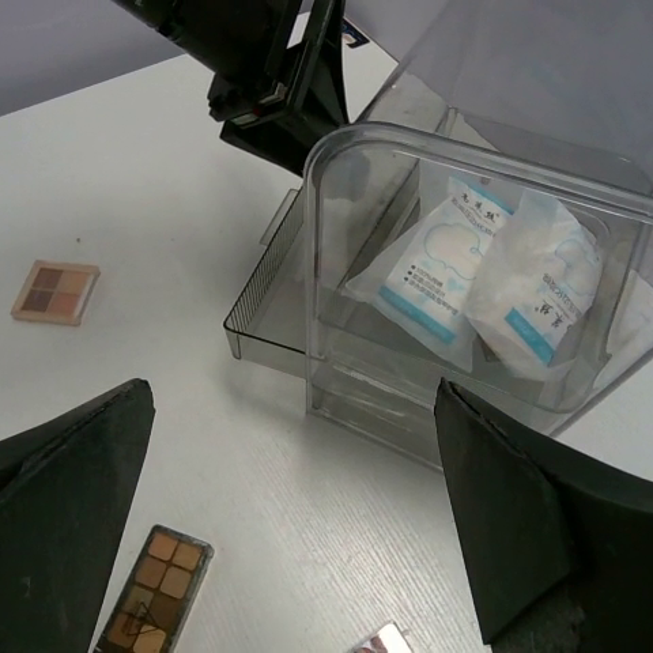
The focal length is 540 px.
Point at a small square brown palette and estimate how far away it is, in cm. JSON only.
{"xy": [57, 289], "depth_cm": 53.9}
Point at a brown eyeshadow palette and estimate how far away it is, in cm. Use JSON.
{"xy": [154, 604], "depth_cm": 39.4}
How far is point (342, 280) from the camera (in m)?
0.356
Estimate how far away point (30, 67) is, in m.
0.692
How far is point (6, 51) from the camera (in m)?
0.662
